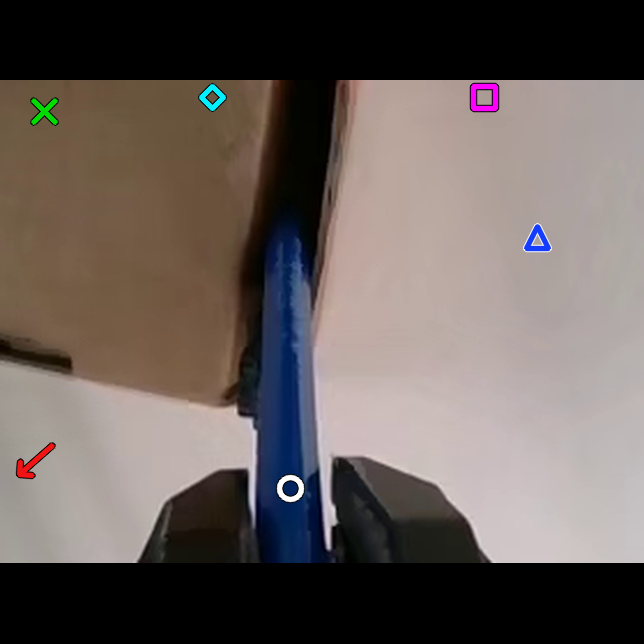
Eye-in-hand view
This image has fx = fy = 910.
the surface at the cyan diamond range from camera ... 115 mm.
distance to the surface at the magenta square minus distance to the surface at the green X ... 74 mm.
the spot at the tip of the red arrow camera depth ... 233 mm.
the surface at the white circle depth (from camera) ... 80 mm.
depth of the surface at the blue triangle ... 196 mm.
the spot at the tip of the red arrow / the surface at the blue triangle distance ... 142 mm.
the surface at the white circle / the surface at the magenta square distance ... 134 mm.
